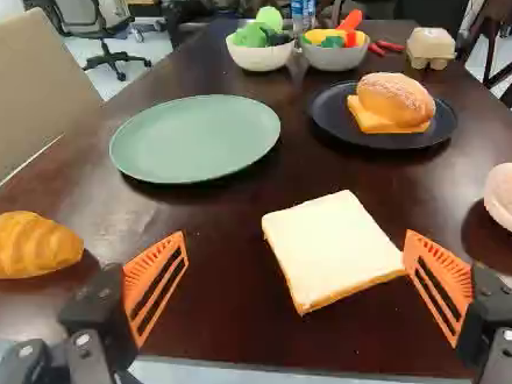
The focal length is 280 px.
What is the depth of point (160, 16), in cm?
353.3
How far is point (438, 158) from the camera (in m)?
0.41
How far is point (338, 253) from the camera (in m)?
0.26
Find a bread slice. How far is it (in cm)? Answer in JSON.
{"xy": [333, 247], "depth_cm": 26.9}
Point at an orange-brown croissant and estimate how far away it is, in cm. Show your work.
Pixel: (11, 247)
Endpoints: (10, 212), (10, 279)
Span in the image = 279 − 212 = 67 px
True span ≈ 6.5 cm
Distance = focal length × true span / span in the image = 280 × 6.5 / 67 = 27.2 cm
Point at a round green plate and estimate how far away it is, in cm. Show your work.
Pixel: (194, 139)
Endpoints: (110, 154), (280, 125)
Span in the image = √((280 − 110)² + (154 − 125)²) = 172 px
True span ≈ 25.3 cm
Distance = focal length × true span / span in the image = 280 × 25.3 / 172 = 41.2 cm
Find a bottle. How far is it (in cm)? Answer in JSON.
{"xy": [303, 0], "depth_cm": 70.1}
